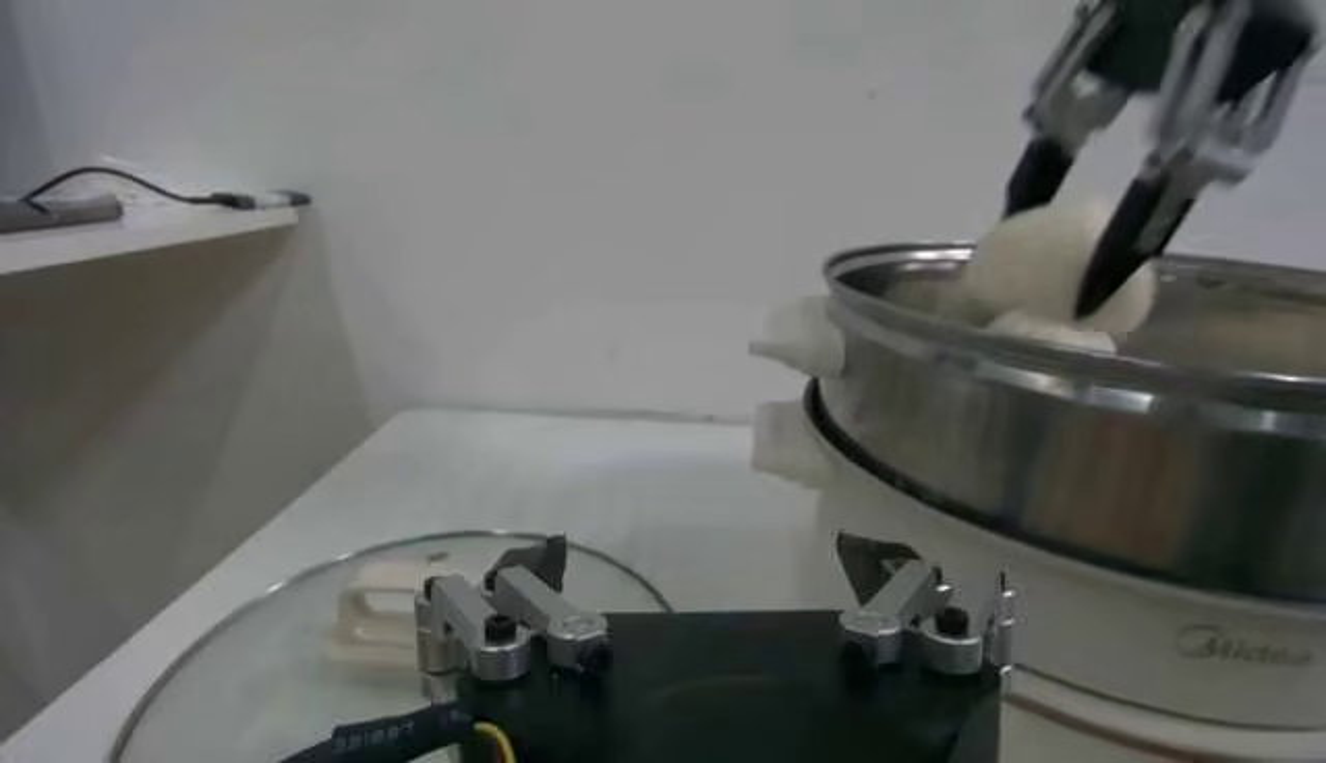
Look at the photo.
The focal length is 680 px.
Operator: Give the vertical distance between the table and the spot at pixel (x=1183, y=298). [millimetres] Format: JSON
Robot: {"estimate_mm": 200}
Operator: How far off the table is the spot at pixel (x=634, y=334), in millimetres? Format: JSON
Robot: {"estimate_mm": 89}
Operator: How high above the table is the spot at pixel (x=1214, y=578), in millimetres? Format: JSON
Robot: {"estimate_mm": 156}
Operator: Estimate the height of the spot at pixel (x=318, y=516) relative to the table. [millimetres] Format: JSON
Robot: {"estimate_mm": 0}
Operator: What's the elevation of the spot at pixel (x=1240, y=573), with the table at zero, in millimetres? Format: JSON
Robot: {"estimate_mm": 159}
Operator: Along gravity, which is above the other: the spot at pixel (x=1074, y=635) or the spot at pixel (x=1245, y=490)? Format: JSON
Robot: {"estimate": "spot at pixel (x=1245, y=490)"}
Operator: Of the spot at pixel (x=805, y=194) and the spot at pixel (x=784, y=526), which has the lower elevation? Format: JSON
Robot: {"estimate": "spot at pixel (x=784, y=526)"}
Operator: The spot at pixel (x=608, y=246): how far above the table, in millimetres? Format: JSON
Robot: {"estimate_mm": 177}
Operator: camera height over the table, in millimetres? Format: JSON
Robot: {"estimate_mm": 286}
